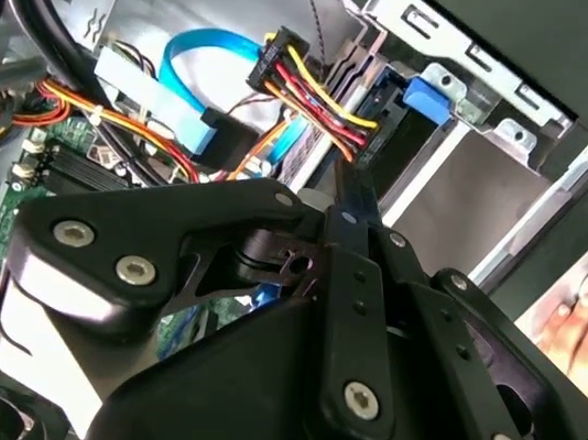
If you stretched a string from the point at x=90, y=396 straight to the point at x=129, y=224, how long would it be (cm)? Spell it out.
three centimetres
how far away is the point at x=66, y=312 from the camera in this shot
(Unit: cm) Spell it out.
seven centimetres
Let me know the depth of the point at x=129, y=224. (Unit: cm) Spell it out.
eight centimetres
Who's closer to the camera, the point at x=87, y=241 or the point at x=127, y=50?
the point at x=87, y=241
